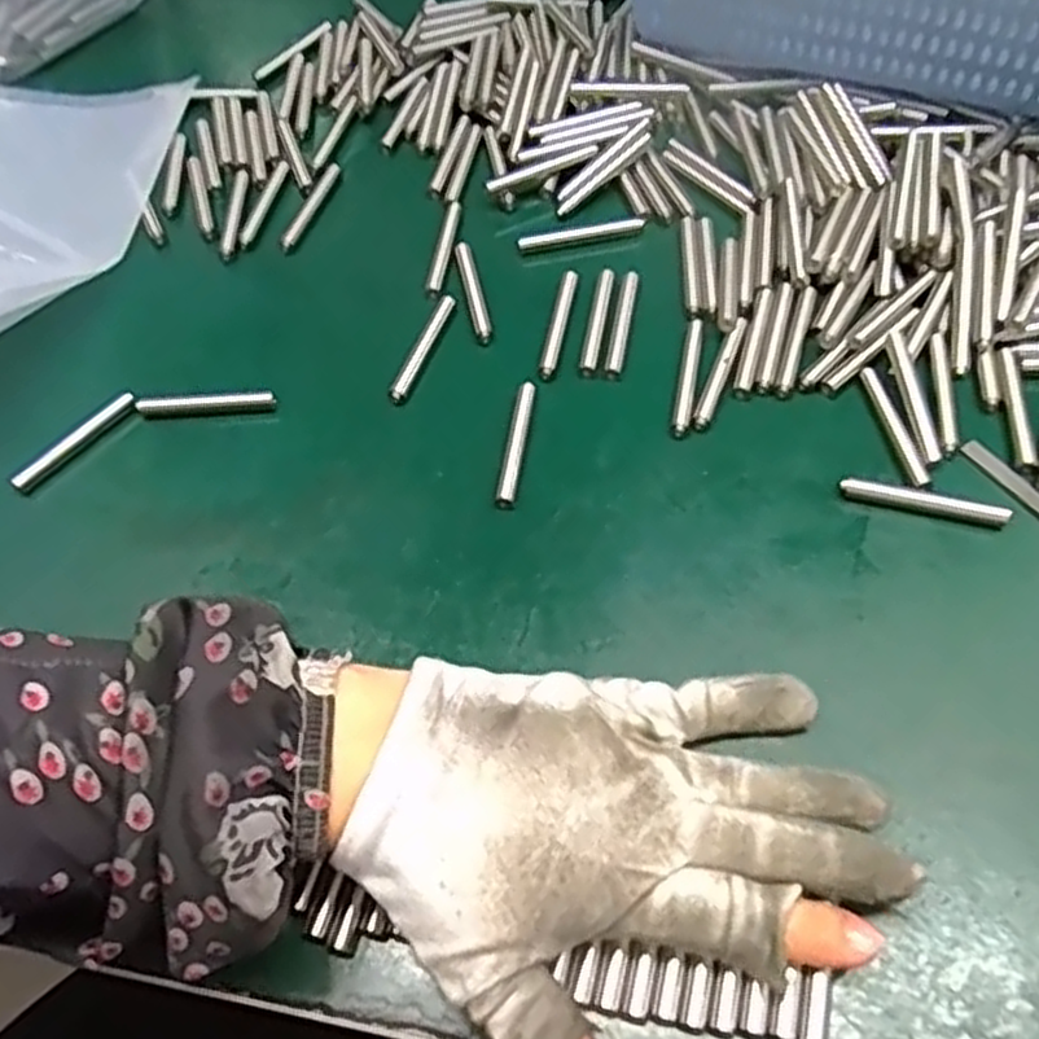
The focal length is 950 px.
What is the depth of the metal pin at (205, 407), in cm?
39.6
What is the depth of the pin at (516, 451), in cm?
38.0
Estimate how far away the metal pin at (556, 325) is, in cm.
40.9
